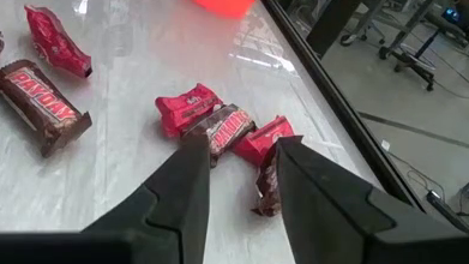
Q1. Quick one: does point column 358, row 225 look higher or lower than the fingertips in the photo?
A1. lower

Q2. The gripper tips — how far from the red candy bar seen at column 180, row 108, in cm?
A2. approximately 22.3 cm

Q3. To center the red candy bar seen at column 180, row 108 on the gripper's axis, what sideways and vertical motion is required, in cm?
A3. left by 3.3 cm, down by 7.9 cm

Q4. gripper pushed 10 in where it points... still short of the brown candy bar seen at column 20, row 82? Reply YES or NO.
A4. NO

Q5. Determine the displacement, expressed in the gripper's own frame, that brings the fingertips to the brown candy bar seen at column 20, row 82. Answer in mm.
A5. left by 144 mm, down by 40 mm, forward by 163 mm

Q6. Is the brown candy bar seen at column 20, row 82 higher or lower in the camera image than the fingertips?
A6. higher

